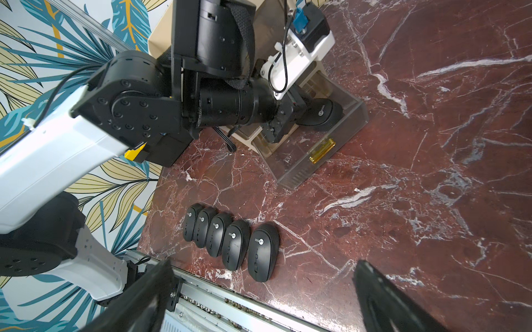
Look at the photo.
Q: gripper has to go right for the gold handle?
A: Yes
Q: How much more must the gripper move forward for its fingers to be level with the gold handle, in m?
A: 0.253 meters
